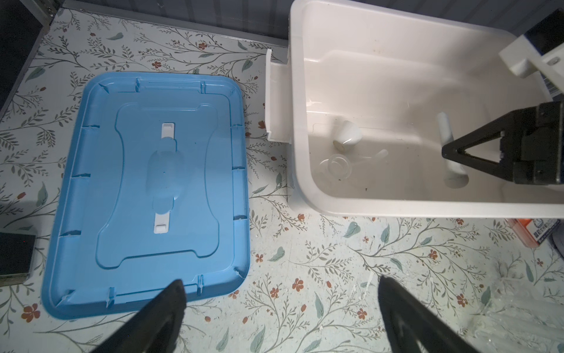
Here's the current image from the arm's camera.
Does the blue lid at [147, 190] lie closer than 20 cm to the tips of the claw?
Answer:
No.
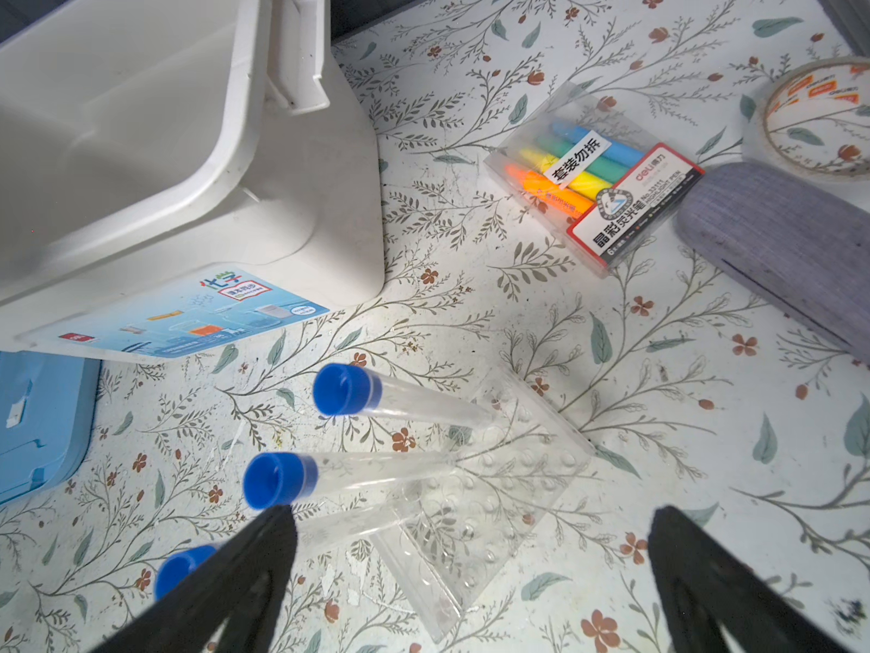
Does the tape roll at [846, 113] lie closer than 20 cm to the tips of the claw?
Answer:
No.
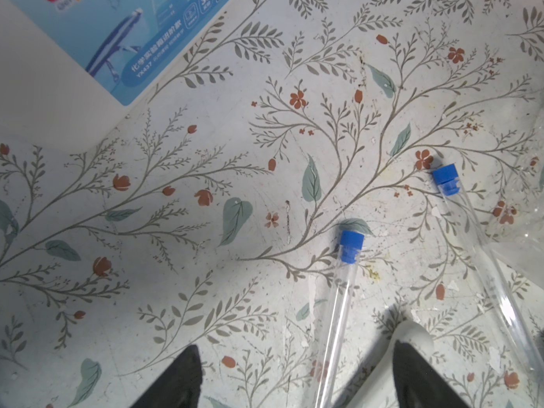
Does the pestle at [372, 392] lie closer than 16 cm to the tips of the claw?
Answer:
Yes.
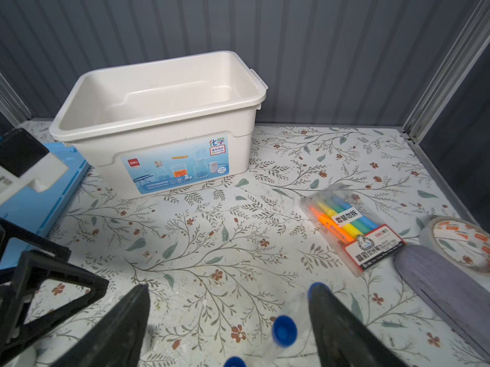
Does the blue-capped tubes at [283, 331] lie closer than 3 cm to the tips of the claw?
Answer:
No.
